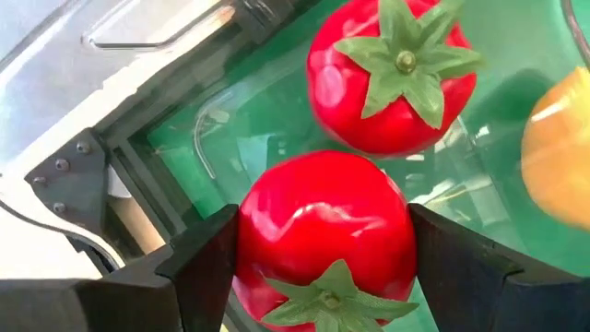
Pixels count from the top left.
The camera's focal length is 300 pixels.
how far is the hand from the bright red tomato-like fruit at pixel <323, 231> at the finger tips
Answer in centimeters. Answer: 2.5
